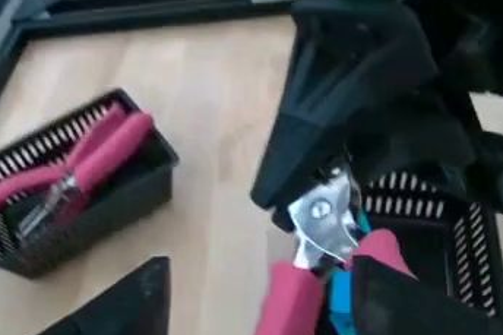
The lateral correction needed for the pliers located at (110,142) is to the left.
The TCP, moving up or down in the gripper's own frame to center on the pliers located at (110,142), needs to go 3.6 cm down.
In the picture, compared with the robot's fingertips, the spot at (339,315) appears lower.
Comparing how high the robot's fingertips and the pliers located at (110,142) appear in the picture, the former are lower.
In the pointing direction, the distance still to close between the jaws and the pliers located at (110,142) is 26.1 cm.
